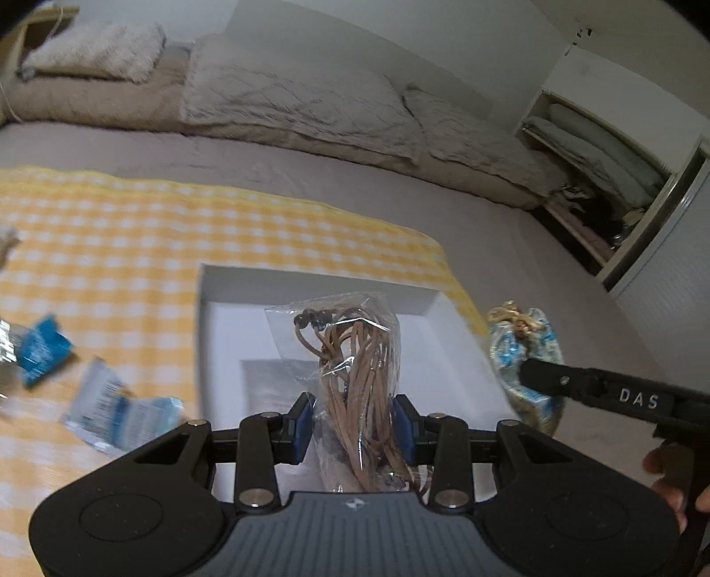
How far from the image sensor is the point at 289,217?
20.28 inches

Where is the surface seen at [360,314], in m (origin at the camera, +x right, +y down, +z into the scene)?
(0.003, -0.005, 0.173)

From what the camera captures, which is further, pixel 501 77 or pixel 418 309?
pixel 501 77

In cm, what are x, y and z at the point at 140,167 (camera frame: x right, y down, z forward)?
(-39.0, -28.7, 46.1)

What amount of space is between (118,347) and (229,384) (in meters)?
0.119

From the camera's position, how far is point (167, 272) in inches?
13.48

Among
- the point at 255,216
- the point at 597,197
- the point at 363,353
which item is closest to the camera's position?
the point at 363,353

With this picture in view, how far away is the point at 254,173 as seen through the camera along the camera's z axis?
0.584m

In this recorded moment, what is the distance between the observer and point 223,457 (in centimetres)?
9.3

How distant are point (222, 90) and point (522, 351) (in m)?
0.824

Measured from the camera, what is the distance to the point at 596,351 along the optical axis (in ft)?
2.240

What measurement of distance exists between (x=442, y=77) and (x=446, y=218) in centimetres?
78.1

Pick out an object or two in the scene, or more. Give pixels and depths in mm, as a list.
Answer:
- white box (311,284): 372 mm

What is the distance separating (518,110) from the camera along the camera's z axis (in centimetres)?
125.4

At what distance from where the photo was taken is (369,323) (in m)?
0.167

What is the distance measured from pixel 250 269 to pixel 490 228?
0.829 m

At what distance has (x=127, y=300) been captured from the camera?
293 millimetres

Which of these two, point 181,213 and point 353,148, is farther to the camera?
point 353,148
